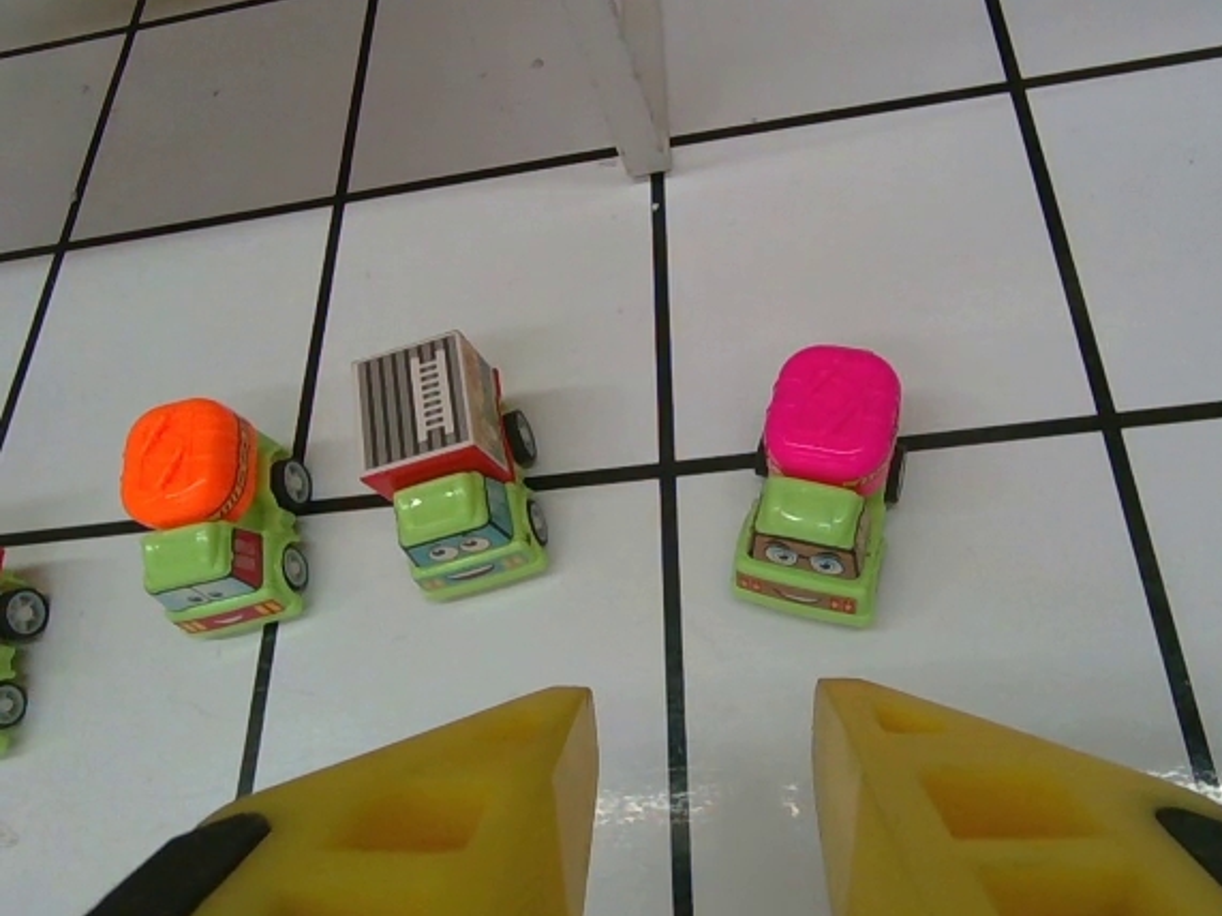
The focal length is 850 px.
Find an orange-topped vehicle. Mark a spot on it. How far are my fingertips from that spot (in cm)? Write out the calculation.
Where the fingertips would meet: pixel (703, 729), depth ≈ 9.3 cm
Orange-topped vehicle: pixel (217, 489), depth ≈ 18.6 cm
Forward = object depth - fingertip depth = 18.6 - 9.3 = 9.3 cm
Right of the fingertips ≈ -10.5 cm
Down from the fingertips ≈ -1.9 cm
Distance = sqrt(forward^2 + right^2 + down^2) = sqrt(9.3^2 + (-10.5)^2 + (-1.9)^2) = 14.2 cm
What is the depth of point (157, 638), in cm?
20.9
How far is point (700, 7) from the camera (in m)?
0.263
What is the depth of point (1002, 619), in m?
0.174
